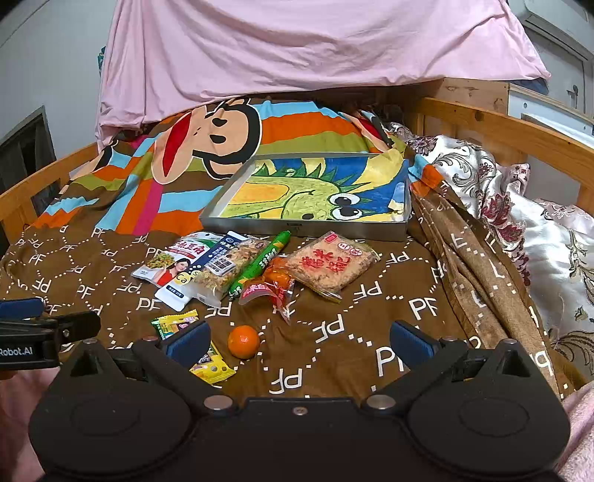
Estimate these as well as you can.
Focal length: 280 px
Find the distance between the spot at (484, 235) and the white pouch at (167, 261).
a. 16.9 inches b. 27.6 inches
a

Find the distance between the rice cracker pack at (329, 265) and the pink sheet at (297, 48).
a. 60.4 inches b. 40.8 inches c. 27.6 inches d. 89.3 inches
c

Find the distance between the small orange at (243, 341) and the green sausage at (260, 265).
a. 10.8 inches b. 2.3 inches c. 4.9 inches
c

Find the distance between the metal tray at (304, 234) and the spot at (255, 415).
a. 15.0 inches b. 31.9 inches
a

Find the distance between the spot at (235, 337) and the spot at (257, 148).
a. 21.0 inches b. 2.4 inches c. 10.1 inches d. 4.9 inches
a

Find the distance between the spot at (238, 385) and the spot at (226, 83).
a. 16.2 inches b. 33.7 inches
b

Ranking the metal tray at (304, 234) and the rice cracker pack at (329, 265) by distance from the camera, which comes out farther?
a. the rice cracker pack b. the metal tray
b

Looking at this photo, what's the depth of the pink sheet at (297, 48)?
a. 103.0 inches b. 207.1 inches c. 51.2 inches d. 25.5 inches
d

